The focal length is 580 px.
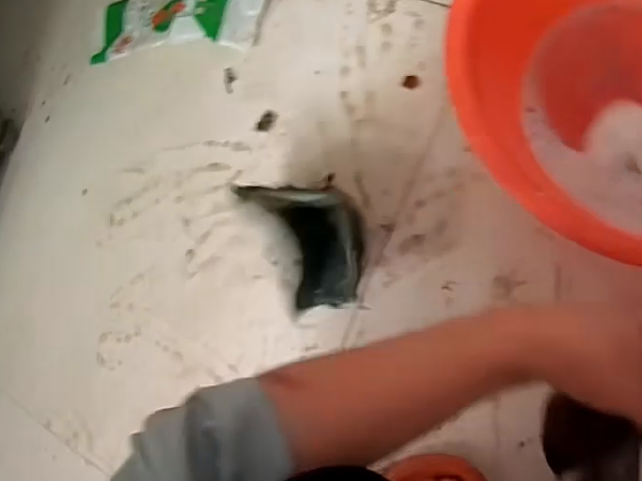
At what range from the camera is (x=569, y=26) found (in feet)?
1.66

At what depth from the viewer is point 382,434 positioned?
0.26m

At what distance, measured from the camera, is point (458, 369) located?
0.26 m

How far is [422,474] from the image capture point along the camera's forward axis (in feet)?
1.54

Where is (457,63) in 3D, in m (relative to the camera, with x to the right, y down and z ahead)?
(0.090, -0.130, 0.402)

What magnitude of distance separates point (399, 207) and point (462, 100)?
0.15 metres

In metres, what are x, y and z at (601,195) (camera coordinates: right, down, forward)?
(0.235, -0.045, 0.453)

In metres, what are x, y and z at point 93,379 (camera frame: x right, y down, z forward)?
(-0.279, 0.142, 0.638)

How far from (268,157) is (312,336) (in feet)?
0.60

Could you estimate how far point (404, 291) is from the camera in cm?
51.3

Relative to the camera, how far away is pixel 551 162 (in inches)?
18.58

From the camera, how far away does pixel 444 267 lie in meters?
0.50

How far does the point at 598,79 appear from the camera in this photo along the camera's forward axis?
1.623 feet

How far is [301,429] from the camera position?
0.807 feet

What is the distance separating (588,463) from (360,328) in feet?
0.84
